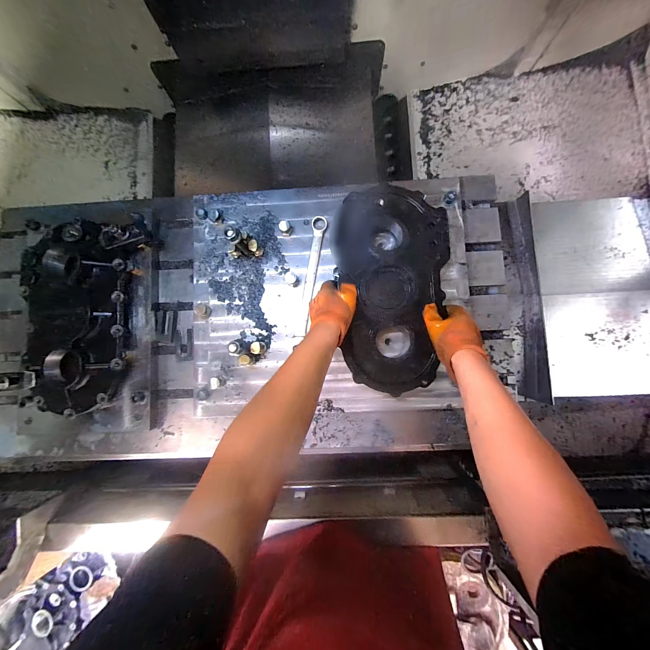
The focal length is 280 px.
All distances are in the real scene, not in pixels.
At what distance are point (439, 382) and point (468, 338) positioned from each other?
177mm

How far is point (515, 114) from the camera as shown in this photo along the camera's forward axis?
44.00 inches

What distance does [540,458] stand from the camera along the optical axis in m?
0.31

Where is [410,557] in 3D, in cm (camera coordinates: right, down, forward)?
(19.1, 51.9, 62.2)

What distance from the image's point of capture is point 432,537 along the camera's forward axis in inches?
25.06

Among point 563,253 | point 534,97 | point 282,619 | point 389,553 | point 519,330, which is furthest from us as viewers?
point 534,97

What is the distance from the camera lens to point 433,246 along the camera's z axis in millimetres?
554

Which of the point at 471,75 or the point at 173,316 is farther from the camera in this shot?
the point at 471,75

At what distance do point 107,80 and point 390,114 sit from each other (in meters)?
1.19

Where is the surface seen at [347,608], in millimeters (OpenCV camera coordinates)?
(45, 568, 557)

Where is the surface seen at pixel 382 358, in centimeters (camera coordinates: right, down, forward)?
(11.5, 6.8, 55.7)

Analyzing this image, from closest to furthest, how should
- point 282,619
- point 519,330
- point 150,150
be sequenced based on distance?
point 282,619
point 519,330
point 150,150

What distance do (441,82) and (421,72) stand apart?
10.4 cm

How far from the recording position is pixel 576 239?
2.656 feet

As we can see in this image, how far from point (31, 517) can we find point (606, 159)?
2072 mm

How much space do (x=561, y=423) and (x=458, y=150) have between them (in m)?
1.13

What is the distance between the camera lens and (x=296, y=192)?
651mm

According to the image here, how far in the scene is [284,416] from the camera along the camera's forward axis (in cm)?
36.1

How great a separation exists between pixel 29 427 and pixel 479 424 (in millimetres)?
941

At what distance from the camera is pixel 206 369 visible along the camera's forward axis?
61.2 cm

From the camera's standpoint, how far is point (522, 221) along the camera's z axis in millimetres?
745

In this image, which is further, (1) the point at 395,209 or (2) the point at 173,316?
(2) the point at 173,316

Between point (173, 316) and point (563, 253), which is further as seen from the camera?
point (563, 253)
